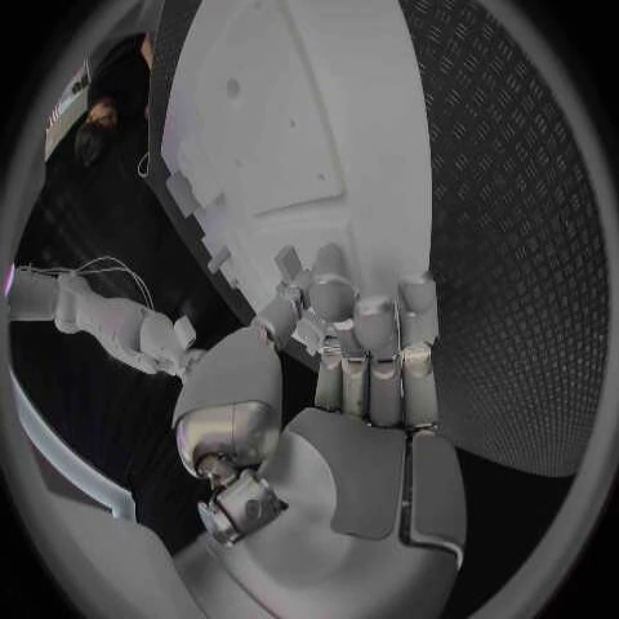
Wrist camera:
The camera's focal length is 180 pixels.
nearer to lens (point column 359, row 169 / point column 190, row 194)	Point column 359, row 169.
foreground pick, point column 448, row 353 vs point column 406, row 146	Point column 406, row 146.
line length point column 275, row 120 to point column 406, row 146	3.0 inches.
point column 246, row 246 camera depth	8.6 inches.
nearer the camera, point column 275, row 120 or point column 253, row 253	Point column 275, row 120.
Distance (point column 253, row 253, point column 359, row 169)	6.7 inches.
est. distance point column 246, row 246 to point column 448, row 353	9.8 inches.
